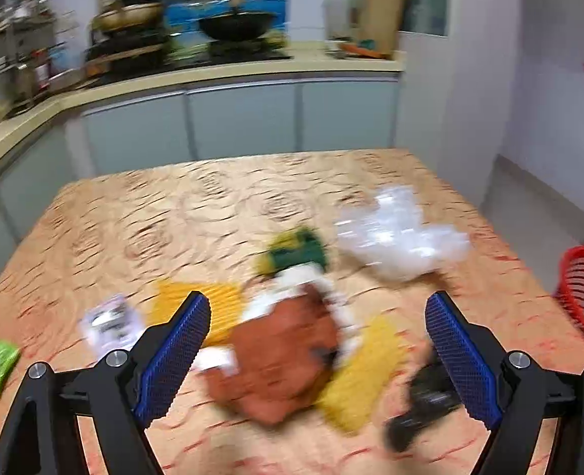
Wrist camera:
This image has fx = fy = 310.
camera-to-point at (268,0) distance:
45.6in
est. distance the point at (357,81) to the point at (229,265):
36.1in
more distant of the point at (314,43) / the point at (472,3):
the point at (314,43)
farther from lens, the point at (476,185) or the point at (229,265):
the point at (476,185)
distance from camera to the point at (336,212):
15.0in
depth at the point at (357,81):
38.2in
